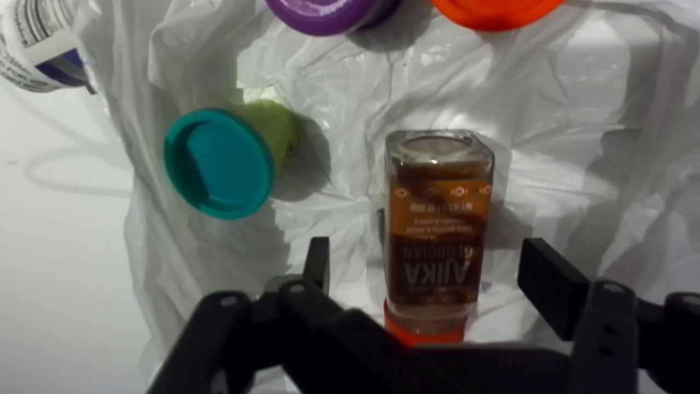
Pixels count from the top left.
From the viewpoint, the surface at column 82, row 369 is farther than the surface at column 640, row 197 by approximately 8.9 inches.
The camera depth at the surface at column 15, row 275 is 13.9 inches.
Comparing how far the surface at column 534, row 319 and the surface at column 488, row 153 are from the camera, the farther is the surface at column 534, row 319.
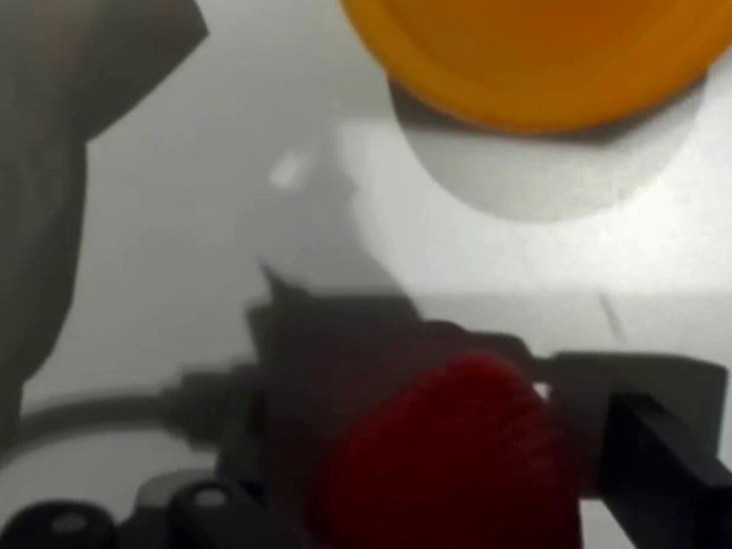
From the viewpoint, the surface at column 542, row 381 is farther than the surface at column 256, row 480 by approximately 1.6 inches.
The camera depth at the surface at column 664, row 205 is 6.4 inches.
Comparing how far the surface at column 380, row 468 and the surface at column 696, row 161 are from the camera, the farther is the surface at column 696, row 161.
